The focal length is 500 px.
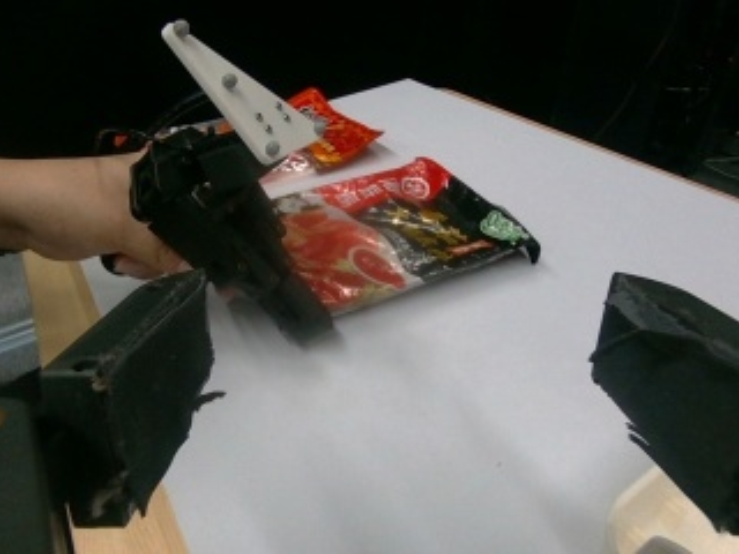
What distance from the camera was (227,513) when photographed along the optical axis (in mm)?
240

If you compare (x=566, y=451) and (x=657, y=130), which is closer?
(x=566, y=451)

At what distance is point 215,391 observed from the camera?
0.980 ft

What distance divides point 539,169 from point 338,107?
28.8cm

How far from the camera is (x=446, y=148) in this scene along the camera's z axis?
1.809ft

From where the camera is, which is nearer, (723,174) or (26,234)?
(26,234)

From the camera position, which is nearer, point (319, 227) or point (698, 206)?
point (319, 227)

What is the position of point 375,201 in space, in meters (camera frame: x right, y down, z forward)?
(0.004, -0.063, 0.419)

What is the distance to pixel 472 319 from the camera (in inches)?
13.43

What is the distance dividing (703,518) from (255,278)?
0.796 ft

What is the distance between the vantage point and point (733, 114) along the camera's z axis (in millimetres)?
1972

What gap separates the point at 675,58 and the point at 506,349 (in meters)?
1.519

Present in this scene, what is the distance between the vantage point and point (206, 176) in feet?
0.825

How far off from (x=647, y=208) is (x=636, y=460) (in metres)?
0.262

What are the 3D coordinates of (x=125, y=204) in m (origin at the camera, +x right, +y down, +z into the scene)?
(-0.135, -0.040, 0.272)

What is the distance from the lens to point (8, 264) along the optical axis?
4.900 ft

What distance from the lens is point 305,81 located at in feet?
4.468
